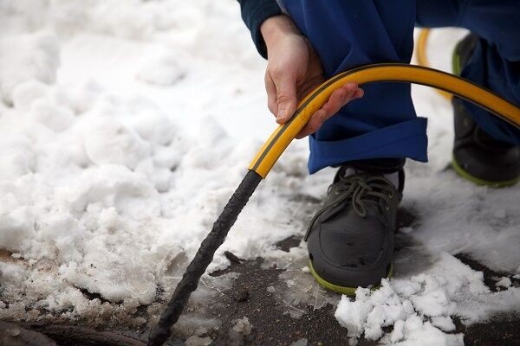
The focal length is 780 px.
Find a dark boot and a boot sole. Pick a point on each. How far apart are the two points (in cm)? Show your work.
Dark boot: pixel (354, 232), depth ≈ 101.9 cm
Boot sole: pixel (340, 287), depth ≈ 100.5 cm
Gap in the image plane ≈ 7.4 cm
Depth gap = 101.9 - 100.5 = 1.4 cm
Straight-line distance = √(gap in the image plane² + depth gap²) = √(7.4² + 1.4²) = 7.5 cm
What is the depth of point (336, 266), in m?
1.003
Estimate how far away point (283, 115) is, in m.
0.944
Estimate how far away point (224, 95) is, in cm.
149.3
